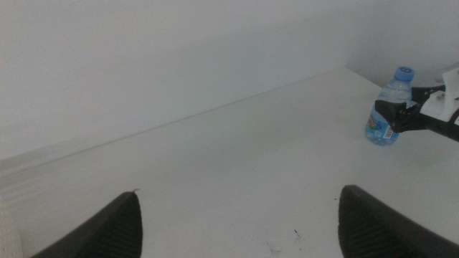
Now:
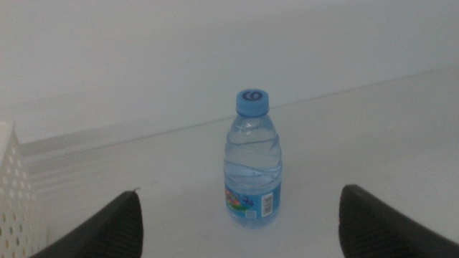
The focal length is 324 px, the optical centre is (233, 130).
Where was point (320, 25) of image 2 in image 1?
[224, 51]
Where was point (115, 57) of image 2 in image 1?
[57, 91]
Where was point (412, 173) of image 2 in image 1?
[290, 162]
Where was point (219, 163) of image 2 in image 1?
[152, 167]
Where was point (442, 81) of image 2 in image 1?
[323, 83]
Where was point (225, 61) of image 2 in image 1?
[151, 84]
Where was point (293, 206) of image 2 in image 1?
[209, 195]
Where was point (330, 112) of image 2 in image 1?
[238, 115]
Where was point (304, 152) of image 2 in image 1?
[218, 152]
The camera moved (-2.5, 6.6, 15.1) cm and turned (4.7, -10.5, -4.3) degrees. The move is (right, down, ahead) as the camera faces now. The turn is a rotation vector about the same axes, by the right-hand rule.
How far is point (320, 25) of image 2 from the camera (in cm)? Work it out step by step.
Match in image 1: (224, 51)
Lens distortion: small
Corrected for the turn = (224, 51) rotated by (-4.7, 10.5, 4.3) degrees = (288, 80)
Parallax in y = 80 - 25 = 55 px
Pixels from centre = 80 - 130 = -50 px
Depth = (focal length * move down - pixels from centre * move ahead) / parallax = (324 * 6.6 - (-50) * 15.1) / 55 = (2138.4 - (-755)) / 55 = 2893.4 / 55 = 52.6 cm
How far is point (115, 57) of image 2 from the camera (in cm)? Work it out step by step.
Match in image 1: (57, 91)
Lens distortion: small
Corrected for the turn = (57, 91) rotated by (-4.7, 10.5, 4.3) degrees = (131, 110)
Parallax in y = 110 - 57 = 53 px
Pixels from centre = 110 - 130 = -20 px
Depth = (focal length * move down - pixels from centre * move ahead) / parallax = (324 * 6.6 - (-20) * 15.1) / 53 = (2138.4 - (-302)) / 53 = 2440.4 / 53 = 46.0 cm
